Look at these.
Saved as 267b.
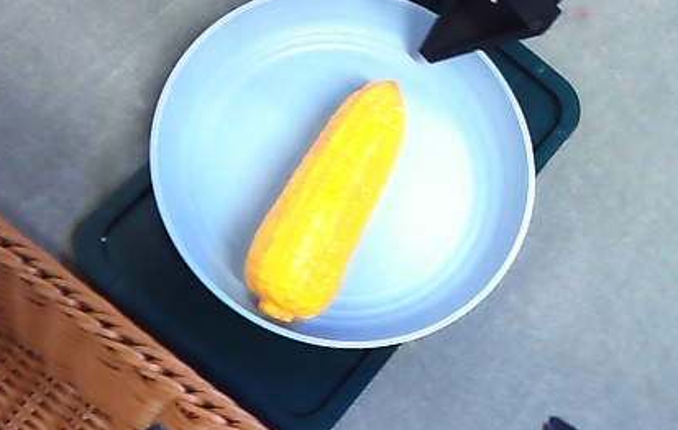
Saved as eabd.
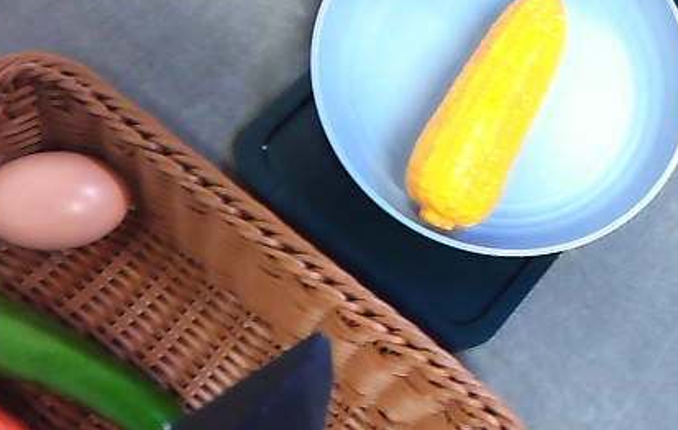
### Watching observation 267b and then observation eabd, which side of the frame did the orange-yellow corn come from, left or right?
left

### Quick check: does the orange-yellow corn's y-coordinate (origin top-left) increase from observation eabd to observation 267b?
yes

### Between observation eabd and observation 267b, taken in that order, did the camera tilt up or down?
up

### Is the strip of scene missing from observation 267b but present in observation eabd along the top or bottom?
bottom

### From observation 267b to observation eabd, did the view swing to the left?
yes

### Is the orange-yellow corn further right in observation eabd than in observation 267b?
yes

